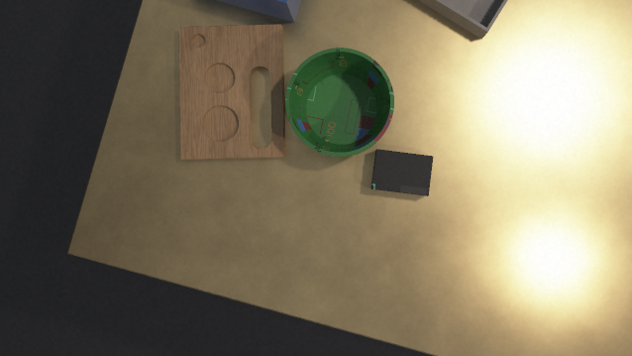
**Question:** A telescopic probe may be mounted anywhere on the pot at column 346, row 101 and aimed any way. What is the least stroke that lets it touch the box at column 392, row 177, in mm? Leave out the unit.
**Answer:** 8

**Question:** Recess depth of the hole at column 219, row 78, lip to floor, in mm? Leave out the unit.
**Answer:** 6

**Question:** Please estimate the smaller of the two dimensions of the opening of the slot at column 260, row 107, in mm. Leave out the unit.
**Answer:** 28

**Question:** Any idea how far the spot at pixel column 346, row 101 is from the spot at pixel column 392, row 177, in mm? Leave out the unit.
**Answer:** 121

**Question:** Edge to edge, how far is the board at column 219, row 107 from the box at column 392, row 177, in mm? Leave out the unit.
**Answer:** 118

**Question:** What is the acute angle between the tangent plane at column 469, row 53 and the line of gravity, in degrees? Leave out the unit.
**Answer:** 90

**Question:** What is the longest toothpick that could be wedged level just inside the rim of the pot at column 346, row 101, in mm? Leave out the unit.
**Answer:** 123

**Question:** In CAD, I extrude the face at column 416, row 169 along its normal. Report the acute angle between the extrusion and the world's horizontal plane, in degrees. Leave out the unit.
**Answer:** 90

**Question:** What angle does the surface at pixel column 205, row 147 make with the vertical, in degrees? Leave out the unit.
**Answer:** 90

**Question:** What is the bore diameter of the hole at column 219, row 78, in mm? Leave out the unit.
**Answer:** 40

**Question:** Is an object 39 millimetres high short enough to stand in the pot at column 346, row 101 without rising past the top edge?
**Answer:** Yes

